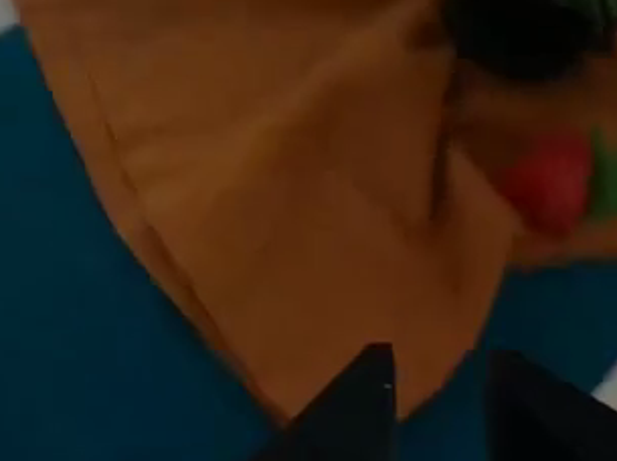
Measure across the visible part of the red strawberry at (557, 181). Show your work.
Real size ~ 2.8 cm
Edges: (529, 152), (586, 210)
Size in pixels = sqrt((586 - 529)**2 + (210 - 152)**2) = 81 px
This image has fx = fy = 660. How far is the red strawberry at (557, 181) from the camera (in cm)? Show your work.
Depth = focal length * real size / size in pixels = 660 * 2.8 / 81 = 22.8 cm
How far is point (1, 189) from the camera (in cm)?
20.7
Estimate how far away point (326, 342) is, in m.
0.206
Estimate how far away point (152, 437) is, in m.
0.191
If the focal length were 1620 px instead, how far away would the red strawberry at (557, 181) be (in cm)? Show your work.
Depth = focal length * real size / size in pixels = 1620 * 2.8 / 81 = 56.0 cm
